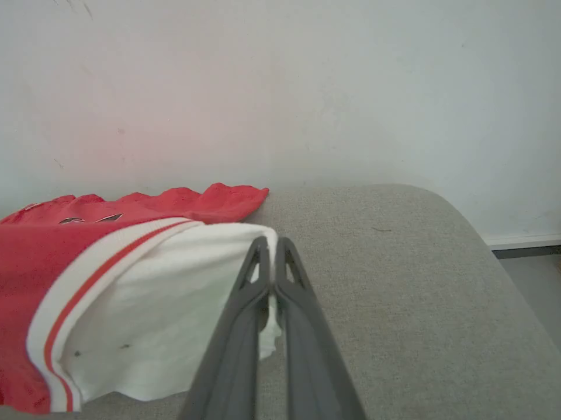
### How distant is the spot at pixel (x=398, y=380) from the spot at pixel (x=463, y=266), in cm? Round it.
Approx. 15 centimeters.

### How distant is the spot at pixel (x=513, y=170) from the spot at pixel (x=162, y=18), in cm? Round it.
Approx. 59 centimeters.

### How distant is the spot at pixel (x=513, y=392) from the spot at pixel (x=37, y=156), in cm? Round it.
Approx. 64 centimeters.

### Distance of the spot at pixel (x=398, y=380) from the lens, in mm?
Approx. 214 millimeters.

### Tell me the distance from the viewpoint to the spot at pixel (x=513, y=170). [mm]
Approx. 507 millimeters.

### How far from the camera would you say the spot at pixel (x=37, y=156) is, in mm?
Approx. 433 millimeters.

